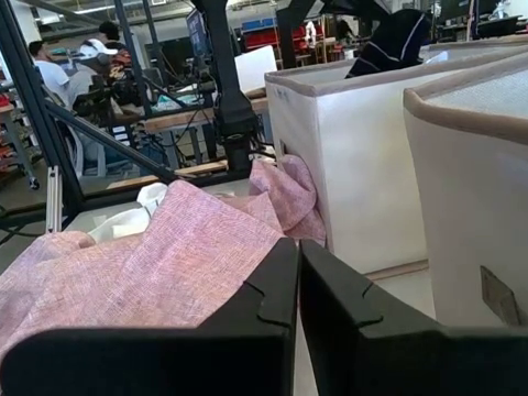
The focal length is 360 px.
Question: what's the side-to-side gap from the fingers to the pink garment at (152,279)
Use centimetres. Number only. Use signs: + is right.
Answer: -10.0

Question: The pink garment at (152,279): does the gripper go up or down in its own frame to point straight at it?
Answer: down

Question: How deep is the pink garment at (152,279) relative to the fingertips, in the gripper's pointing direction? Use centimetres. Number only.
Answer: 14.4

